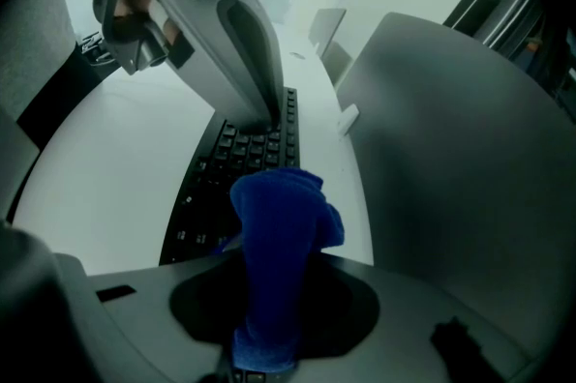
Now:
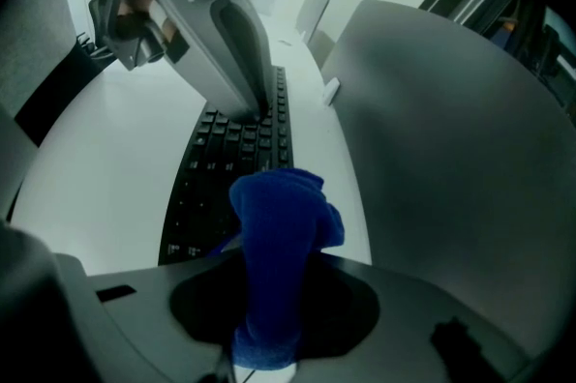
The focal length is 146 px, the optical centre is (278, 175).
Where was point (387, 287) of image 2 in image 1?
on the gripper
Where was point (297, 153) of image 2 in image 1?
hidden
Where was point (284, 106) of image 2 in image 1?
[292, 143]
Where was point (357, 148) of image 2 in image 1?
[375, 194]
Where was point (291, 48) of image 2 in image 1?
[304, 62]
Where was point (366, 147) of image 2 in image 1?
[386, 197]
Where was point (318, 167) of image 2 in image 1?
hidden
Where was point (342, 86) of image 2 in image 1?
[360, 114]
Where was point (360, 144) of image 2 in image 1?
[379, 191]
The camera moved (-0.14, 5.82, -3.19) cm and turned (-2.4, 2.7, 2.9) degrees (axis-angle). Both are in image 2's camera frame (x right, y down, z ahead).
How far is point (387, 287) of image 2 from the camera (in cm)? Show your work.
In image 1: it moves with the camera, so can't triangulate
Depth ≈ 3.9 cm
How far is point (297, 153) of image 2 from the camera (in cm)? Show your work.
In image 1: hidden, so can't triangulate
Depth ≈ 22.3 cm
